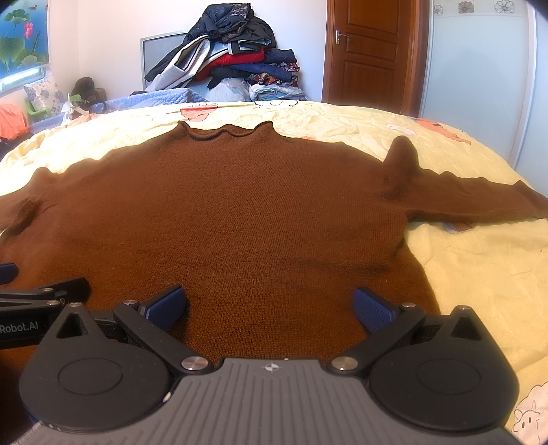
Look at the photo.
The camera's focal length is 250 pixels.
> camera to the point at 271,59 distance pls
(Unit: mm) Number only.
1701
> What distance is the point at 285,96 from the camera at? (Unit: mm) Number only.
1847
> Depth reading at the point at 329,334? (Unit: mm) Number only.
115
